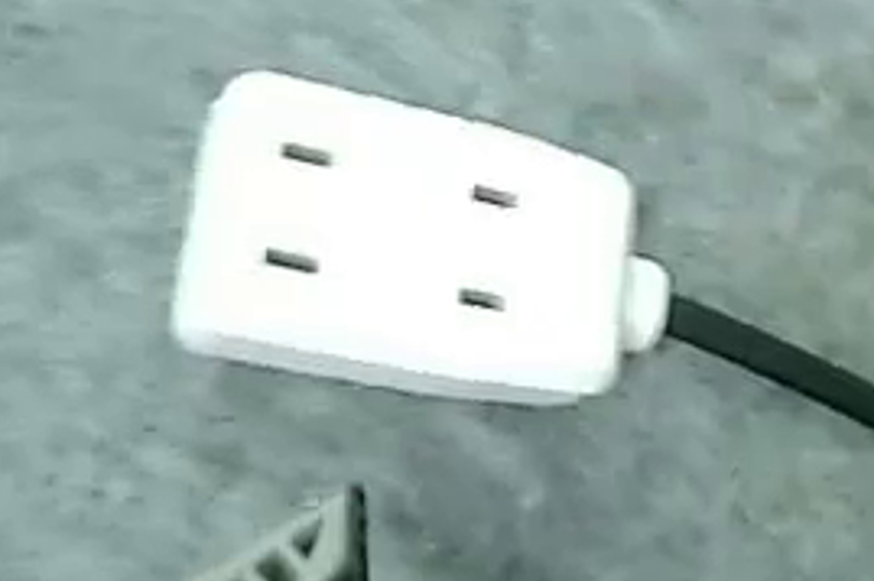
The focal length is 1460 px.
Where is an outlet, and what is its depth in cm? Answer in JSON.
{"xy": [378, 241], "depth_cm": 16.2}
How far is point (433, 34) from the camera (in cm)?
19.3
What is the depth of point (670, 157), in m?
0.197
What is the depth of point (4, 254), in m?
0.175
